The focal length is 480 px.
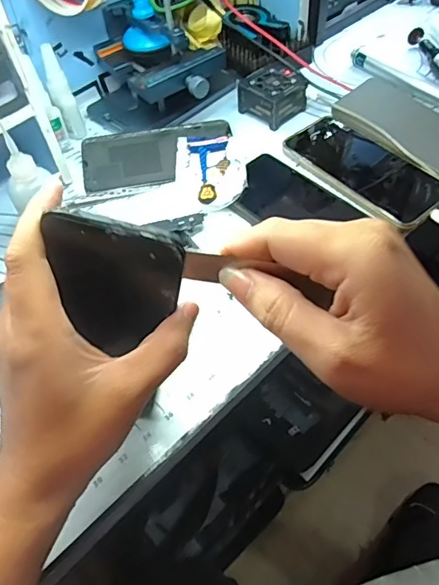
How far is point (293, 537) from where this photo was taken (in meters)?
0.906

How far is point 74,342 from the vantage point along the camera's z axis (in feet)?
0.784

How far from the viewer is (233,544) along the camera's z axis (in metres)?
0.732

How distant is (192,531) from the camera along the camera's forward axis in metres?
0.721

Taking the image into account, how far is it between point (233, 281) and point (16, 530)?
0.157 m

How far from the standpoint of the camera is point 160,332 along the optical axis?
253 millimetres

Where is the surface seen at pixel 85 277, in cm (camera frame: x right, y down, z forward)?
(-7.6, -0.9, 27.4)

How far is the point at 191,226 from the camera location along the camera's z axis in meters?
0.426

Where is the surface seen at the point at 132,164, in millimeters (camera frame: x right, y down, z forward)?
(-88, -132, 485)

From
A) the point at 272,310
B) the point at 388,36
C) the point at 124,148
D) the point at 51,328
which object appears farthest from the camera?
the point at 388,36

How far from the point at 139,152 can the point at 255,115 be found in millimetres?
137

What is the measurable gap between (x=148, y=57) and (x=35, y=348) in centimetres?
39.4

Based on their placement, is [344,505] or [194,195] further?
[344,505]

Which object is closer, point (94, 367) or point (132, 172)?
point (94, 367)

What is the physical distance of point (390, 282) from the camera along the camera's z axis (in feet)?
0.616

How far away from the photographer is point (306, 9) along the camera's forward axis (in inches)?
22.54

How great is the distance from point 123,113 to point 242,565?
2.898 ft

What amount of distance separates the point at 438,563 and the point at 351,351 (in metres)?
0.497

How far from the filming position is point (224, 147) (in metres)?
0.480

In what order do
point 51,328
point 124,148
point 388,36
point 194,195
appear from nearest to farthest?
point 51,328 → point 194,195 → point 124,148 → point 388,36

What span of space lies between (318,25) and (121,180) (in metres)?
0.342

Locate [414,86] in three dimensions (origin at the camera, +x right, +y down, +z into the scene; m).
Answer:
(0.222, -0.235, 0.521)

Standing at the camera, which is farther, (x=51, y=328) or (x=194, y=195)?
(x=194, y=195)
